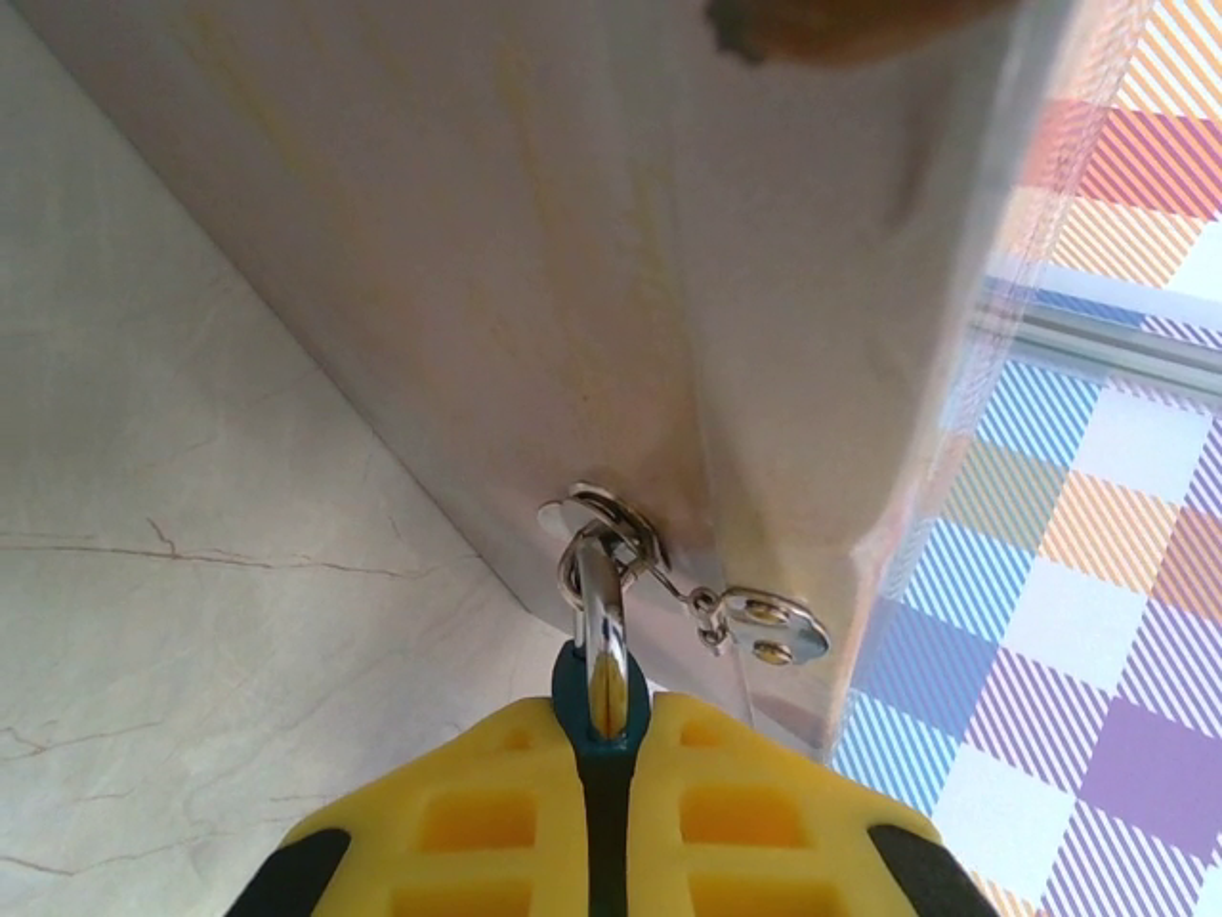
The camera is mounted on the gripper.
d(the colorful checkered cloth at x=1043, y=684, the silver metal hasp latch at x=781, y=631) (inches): 25.6
